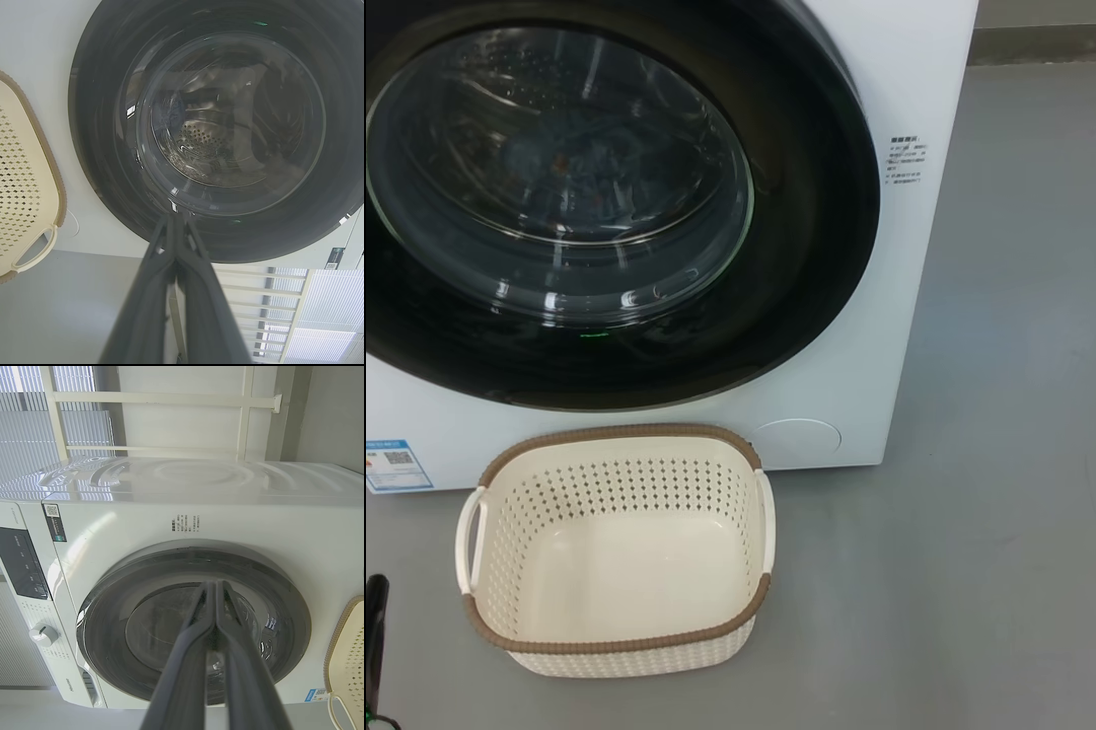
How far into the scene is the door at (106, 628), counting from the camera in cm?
48.2
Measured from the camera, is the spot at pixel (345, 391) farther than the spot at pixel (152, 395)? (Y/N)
N.
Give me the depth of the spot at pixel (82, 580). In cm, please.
46.7
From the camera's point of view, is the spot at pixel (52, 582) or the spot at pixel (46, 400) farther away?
spot at pixel (46, 400)
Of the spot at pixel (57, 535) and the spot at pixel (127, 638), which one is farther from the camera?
spot at pixel (127, 638)
